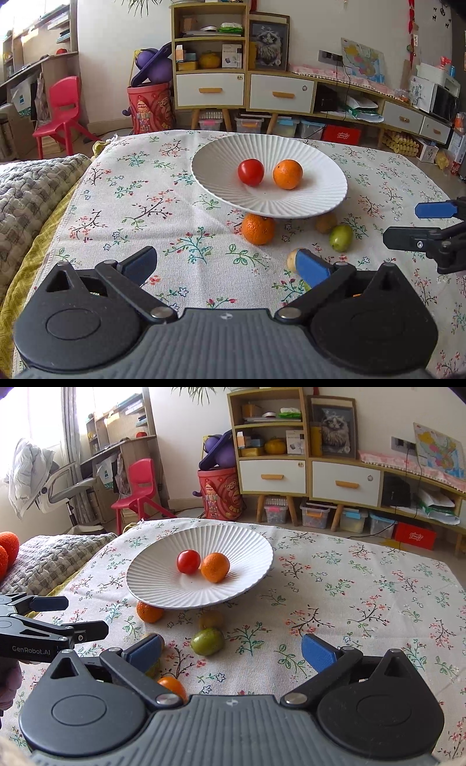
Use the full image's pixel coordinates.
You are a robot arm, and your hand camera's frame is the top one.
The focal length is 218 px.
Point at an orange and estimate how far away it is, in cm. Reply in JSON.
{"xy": [287, 174], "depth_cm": 27.9}
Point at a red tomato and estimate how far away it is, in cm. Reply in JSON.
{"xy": [251, 172], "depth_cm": 28.9}
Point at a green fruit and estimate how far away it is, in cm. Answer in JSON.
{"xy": [341, 238], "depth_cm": 21.0}
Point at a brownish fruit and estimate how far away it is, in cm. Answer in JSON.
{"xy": [325, 223], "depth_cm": 23.3}
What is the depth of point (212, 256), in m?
0.213
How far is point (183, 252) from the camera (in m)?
0.216
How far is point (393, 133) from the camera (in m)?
1.219
